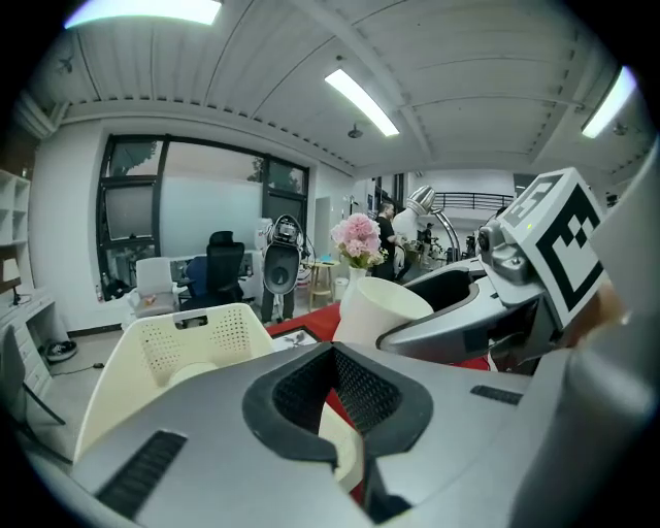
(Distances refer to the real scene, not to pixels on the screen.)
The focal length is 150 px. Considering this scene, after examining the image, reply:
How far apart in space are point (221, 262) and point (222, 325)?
1523 millimetres

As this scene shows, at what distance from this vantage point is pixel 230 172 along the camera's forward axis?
2035 millimetres

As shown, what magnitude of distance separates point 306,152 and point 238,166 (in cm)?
122.9

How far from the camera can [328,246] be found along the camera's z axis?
283.9cm

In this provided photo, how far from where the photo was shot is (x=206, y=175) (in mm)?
1791

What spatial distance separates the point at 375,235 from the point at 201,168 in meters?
2.794

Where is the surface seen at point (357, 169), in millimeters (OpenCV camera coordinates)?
(667, -2392, 3442)

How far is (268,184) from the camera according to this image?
249.8cm

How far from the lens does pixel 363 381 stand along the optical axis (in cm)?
7.0

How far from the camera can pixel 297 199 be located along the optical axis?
9.771 ft

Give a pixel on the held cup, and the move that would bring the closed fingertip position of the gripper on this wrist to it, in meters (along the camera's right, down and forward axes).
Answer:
(376, 308), offset (0.028, -0.021, 0.006)

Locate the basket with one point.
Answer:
(186, 339)

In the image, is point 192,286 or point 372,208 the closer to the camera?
point 192,286

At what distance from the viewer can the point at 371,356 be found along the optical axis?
0.250ft

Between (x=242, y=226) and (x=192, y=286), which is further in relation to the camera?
(x=242, y=226)

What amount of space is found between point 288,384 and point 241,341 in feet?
1.102

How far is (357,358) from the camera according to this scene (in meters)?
0.075

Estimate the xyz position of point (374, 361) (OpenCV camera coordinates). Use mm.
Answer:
(23, 49, 72)

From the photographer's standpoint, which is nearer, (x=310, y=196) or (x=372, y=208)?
(x=310, y=196)
